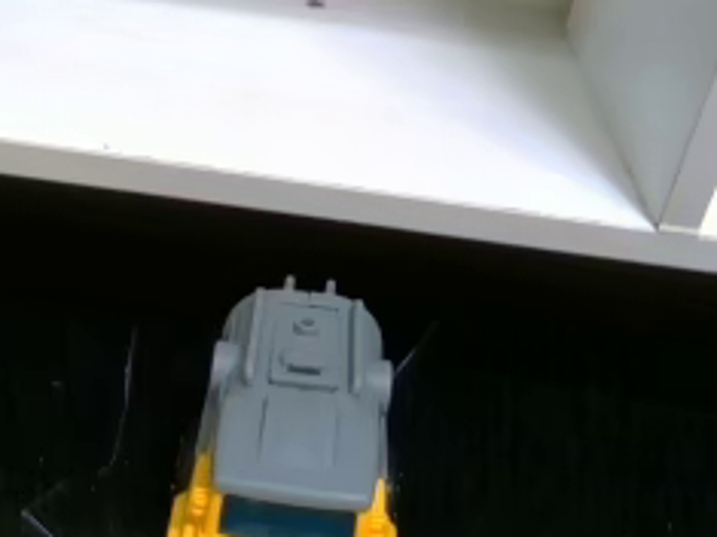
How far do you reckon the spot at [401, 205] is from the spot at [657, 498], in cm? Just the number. 14.3
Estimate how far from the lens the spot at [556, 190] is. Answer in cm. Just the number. 31.5
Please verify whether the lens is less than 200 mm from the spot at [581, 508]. no
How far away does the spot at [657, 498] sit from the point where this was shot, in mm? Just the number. 353
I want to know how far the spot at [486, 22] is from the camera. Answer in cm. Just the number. 43.0
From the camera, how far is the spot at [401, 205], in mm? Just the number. 301
